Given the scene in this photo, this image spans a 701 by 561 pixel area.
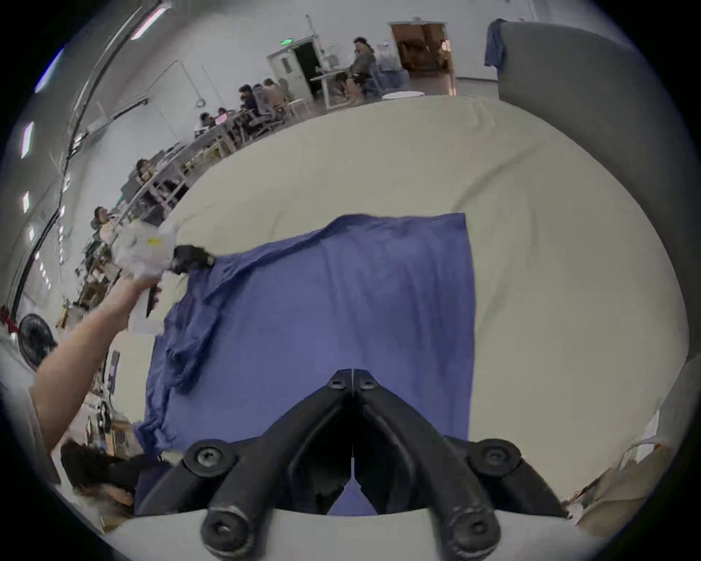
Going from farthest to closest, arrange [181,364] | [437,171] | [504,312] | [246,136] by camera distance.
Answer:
[246,136]
[437,171]
[181,364]
[504,312]

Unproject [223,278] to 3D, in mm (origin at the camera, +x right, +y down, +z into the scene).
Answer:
(-231, -3, 334)

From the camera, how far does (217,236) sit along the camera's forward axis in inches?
18.44

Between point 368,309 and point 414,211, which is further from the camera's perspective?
point 414,211

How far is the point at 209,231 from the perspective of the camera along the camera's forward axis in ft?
1.65

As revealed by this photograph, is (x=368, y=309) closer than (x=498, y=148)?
Yes

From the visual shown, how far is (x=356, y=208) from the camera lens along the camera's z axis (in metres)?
0.36

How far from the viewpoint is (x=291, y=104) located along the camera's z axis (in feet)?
9.47

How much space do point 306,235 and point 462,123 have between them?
0.63 m

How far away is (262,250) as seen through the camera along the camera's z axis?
35.4 cm

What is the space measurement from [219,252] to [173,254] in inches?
4.44

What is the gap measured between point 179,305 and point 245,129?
16.339ft

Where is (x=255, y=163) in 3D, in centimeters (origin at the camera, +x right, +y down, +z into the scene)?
(-40.0, -49.7, 72.8)

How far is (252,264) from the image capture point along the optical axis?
1.115ft

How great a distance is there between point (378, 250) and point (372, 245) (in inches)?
0.49

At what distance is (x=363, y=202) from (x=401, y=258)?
0.15m

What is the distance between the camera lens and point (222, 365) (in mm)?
252

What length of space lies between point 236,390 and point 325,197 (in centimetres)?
38.0

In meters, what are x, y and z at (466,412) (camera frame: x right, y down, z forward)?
(0.114, 0.130, 0.157)

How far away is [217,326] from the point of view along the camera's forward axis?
29.4 centimetres

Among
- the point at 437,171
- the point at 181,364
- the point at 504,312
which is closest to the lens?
the point at 504,312

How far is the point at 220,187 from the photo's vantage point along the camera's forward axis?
0.71 metres
